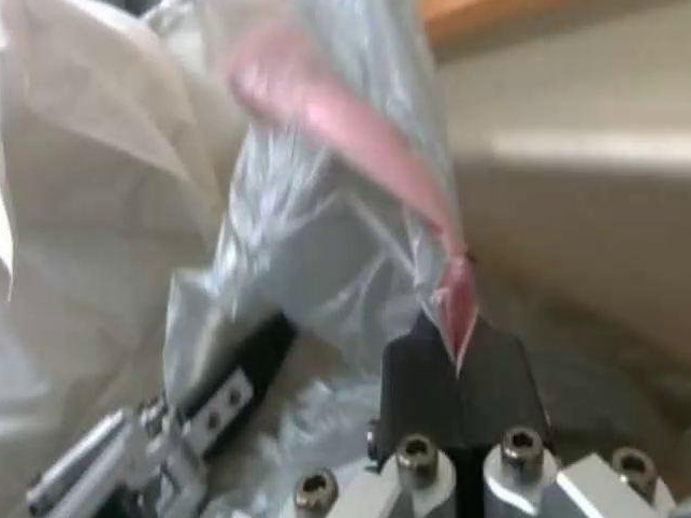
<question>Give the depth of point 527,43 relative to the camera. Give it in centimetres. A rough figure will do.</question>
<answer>32 centimetres</answer>
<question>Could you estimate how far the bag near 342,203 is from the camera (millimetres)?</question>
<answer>144 millimetres</answer>
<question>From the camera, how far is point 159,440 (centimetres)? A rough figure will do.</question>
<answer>19 centimetres</answer>
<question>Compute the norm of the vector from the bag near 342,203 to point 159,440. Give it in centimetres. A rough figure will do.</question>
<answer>10 centimetres</answer>
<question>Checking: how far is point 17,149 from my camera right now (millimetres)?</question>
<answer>318 millimetres</answer>
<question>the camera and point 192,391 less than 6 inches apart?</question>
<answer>no</answer>
